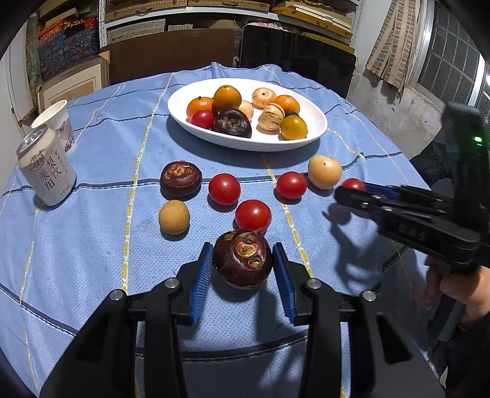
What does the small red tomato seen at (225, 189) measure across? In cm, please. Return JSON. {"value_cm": 2.9}
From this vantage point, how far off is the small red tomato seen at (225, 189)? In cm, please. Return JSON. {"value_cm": 16.7}
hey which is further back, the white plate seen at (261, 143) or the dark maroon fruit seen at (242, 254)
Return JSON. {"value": "white plate"}
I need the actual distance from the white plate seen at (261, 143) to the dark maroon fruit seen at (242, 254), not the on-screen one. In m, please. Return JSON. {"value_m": 0.130}
